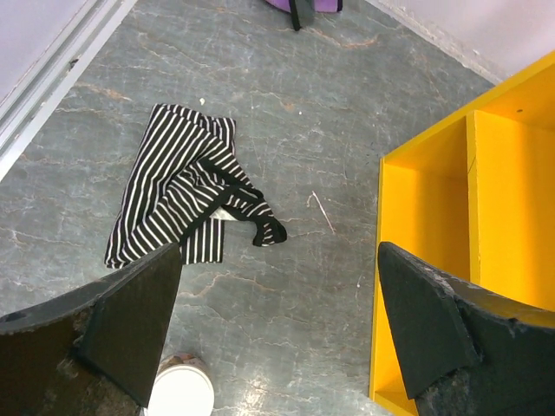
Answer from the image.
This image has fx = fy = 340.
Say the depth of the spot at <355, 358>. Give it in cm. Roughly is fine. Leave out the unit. 46
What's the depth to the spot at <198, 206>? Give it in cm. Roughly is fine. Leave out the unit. 40
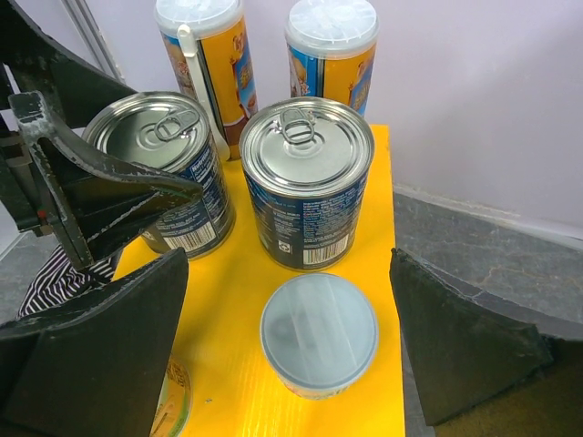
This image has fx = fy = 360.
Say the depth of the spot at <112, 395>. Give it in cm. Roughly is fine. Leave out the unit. 9
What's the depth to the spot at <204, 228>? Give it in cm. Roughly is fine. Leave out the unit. 28
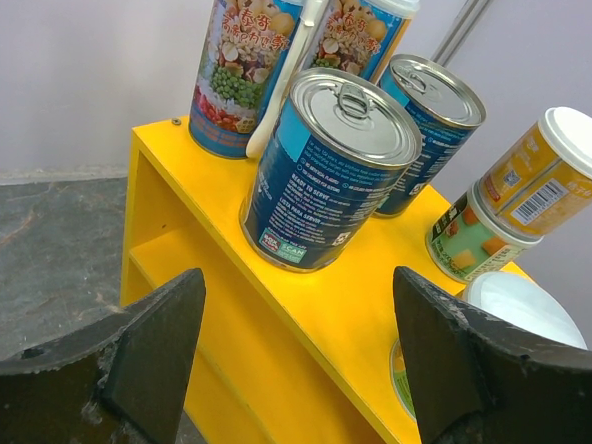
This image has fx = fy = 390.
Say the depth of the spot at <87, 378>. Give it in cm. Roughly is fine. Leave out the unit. 7
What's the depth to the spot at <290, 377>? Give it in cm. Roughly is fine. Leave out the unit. 39
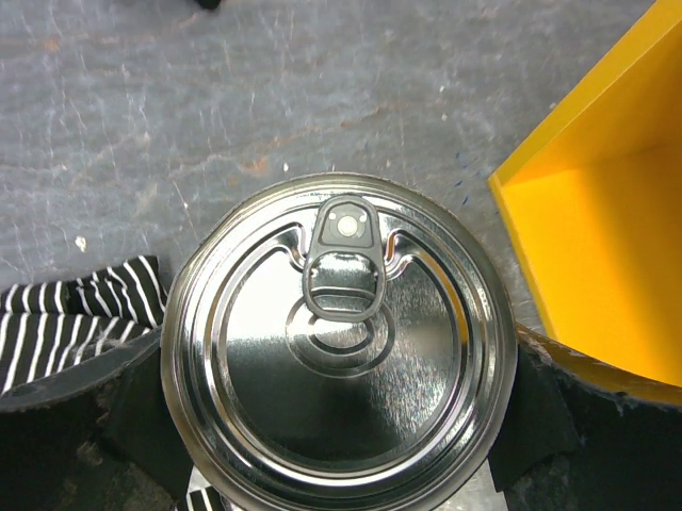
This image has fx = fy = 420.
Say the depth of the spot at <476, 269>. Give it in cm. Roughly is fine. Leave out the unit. 10
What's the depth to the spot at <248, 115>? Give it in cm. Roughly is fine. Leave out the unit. 30
